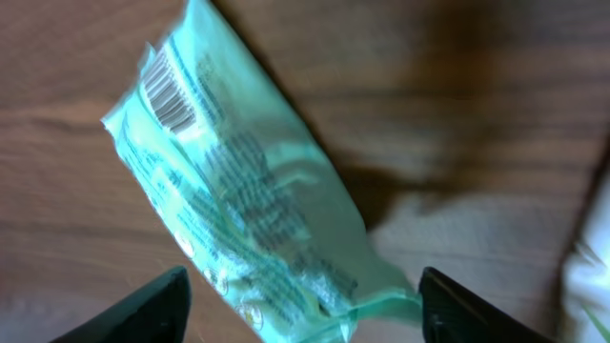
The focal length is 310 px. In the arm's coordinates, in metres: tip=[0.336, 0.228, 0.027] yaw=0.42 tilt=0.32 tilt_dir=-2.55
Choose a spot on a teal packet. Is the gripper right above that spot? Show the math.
Teal packet: at (225, 160)
Spot straight below the gripper: (301, 283)
Offset right in the picture ~ -0.026 m
Offset up in the picture ~ 0.036 m
Picture right, in the arm's axes = (cos(yaw), sin(yaw)) = (cos(0.42), sin(0.42)) = (0.913, 0.408)
Picture up, in the arm's axes = (-sin(yaw), cos(yaw)) = (-0.408, 0.913)
Move = offset right * picture right + offset up * picture up = -0.026 * (0.913, 0.408) + 0.036 * (-0.408, 0.913) = (-0.038, 0.022) m
Target = tip + move = (0.336, 0.228) + (-0.038, 0.022) = (0.298, 0.250) m
Distance to move = sqrt((-0.038)**2 + 0.022**2) = 0.044 m
Lined up (within 0.02 m)? 0.044 >= 0.02, so no
